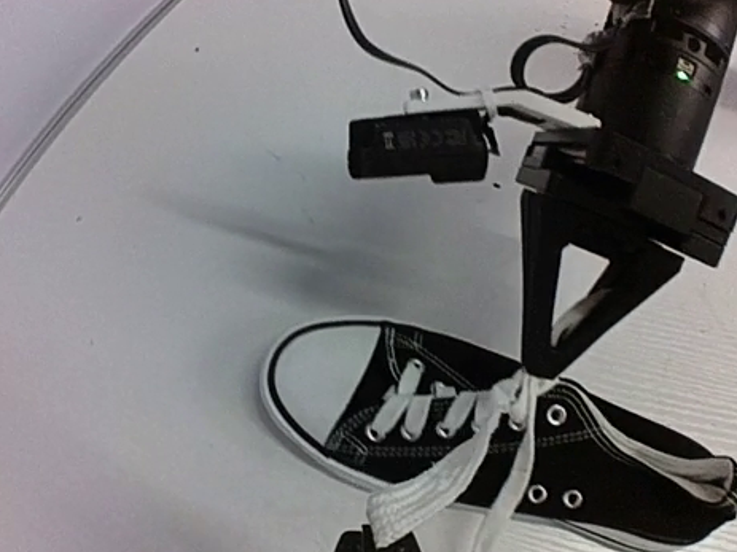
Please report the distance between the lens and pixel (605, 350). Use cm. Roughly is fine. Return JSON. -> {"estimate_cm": 30}
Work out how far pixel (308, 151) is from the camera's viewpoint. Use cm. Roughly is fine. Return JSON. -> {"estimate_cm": 39}
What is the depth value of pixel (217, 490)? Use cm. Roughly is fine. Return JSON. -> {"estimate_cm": 28}
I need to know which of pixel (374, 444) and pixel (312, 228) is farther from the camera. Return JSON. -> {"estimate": "pixel (312, 228)"}
